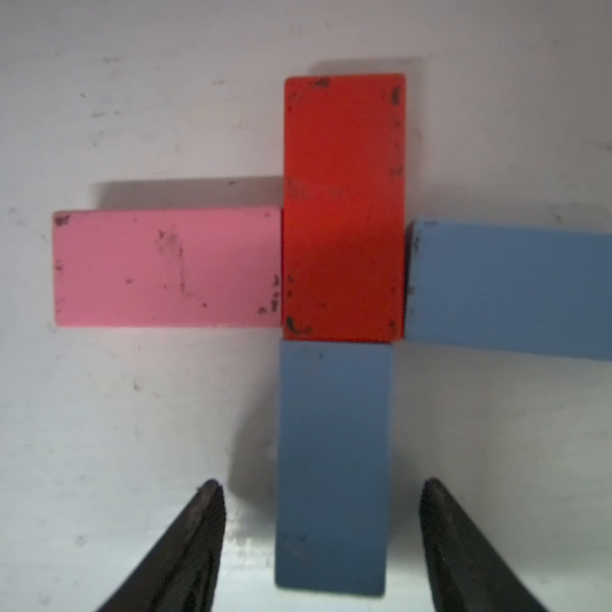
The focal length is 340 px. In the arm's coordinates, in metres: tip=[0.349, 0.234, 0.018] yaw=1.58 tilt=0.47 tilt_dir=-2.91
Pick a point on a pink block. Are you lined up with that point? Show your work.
Pink block: pixel (147, 269)
Spot straight below the gripper: (324, 498)
Gap right in the image ≈ -0.044 m
Gap up in the image ≈ 0.057 m
Image right, in the arm's axes = (cos(yaw), sin(yaw)) = (cos(1.58), sin(1.58)) = (-0.009, 1.000)
Image up, in the arm's axes = (-sin(yaw), cos(yaw)) = (-1.000, -0.009)
Move = gap right * image right + gap up * image up = -0.044 * (-0.009, 1.000) + 0.057 * (-1.000, -0.009) = (-0.057, -0.045) m
Goal = tip + move = (0.349, 0.234) + (-0.057, -0.045) = (0.292, 0.189) m
Distance to move = sqrt((-0.057)^2 + (-0.045)^2) = 0.073 m
Lined up (within 0.02 m)? 0.073 >= 0.02, so no
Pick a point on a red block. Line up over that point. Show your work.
Red block: pixel (343, 113)
Spot straight below the gripper: (324, 498)
Gap right in the image ≈ 0.005 m
Gap up in the image ≈ 0.093 m
Image right, in the arm's axes = (cos(yaw), sin(yaw)) = (cos(1.58), sin(1.58)) = (-0.009, 1.000)
Image up, in the arm's axes = (-sin(yaw), cos(yaw)) = (-1.000, -0.009)
Move = gap right * image right + gap up * image up = 0.005 * (-0.009, 1.000) + 0.093 * (-1.000, -0.009) = (-0.093, 0.004) m
Goal = tip + move = (0.349, 0.234) + (-0.093, 0.004) = (0.256, 0.238) m
Distance to move = sqrt((-0.093)^2 + 0.004^2) = 0.093 m
Lined up before the move (within 0.02 m)? 0.093 >= 0.02, so no
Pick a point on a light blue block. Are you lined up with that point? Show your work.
Light blue block: pixel (547, 291)
Spot straight below the gripper: (324, 498)
Gap right in the image ≈ 0.052 m
Gap up in the image ≈ 0.054 m
Image right, in the arm's axes = (cos(yaw), sin(yaw)) = (cos(1.58), sin(1.58)) = (-0.009, 1.000)
Image up, in the arm's axes = (-sin(yaw), cos(yaw)) = (-1.000, -0.009)
Move = gap right * image right + gap up * image up = 0.052 * (-0.009, 1.000) + 0.054 * (-1.000, -0.009) = (-0.054, 0.052) m
Goal = tip + move = (0.349, 0.234) + (-0.054, 0.052) = (0.295, 0.286) m
Distance to move = sqrt((-0.054)^2 + 0.052^2) = 0.075 m
Lined up (within 0.02 m)? 0.075 >= 0.02, so no
